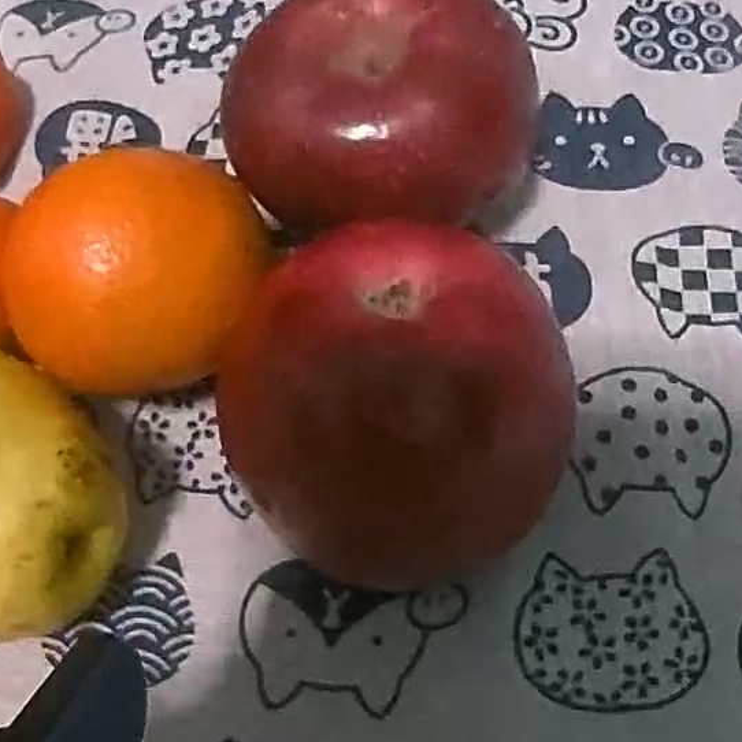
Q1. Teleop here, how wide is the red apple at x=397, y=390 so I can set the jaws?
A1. 0.064 m

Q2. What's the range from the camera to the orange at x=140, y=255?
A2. 0.154 m

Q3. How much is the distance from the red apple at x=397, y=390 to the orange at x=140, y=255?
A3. 0.061 m

